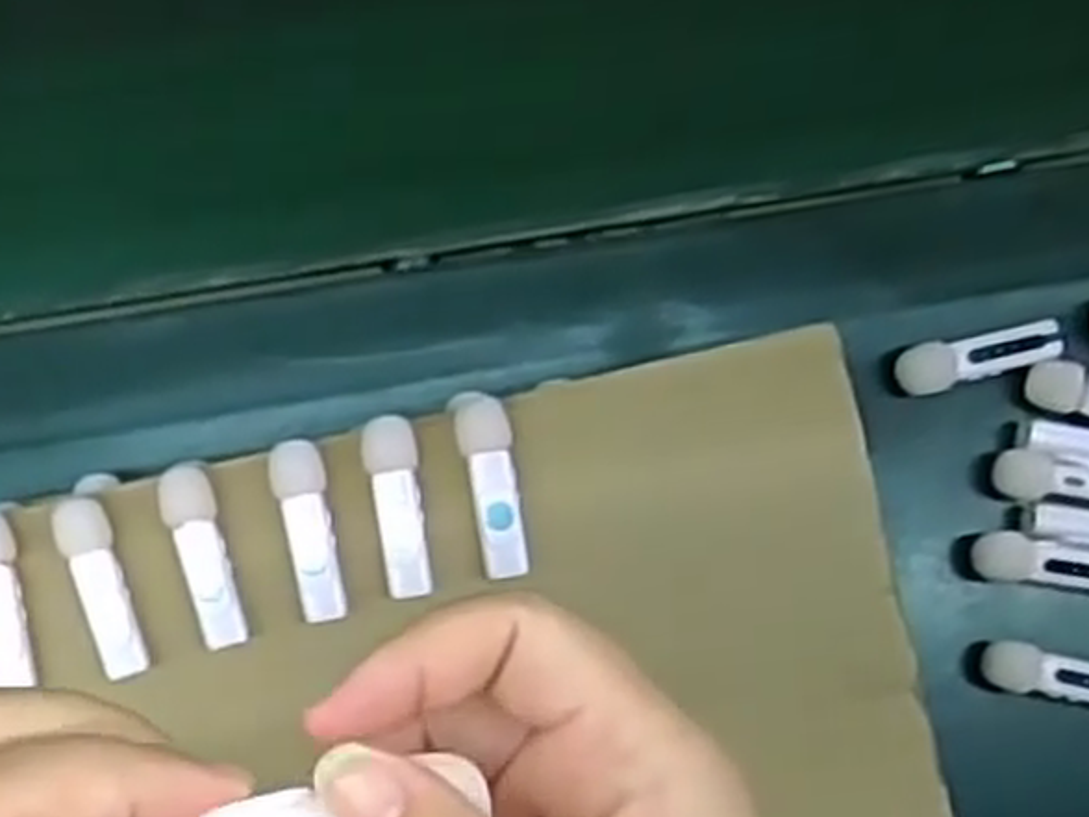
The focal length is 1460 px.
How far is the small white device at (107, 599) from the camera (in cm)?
52.0
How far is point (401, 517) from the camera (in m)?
0.519
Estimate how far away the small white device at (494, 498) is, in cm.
52.6
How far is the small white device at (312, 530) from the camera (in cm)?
52.4
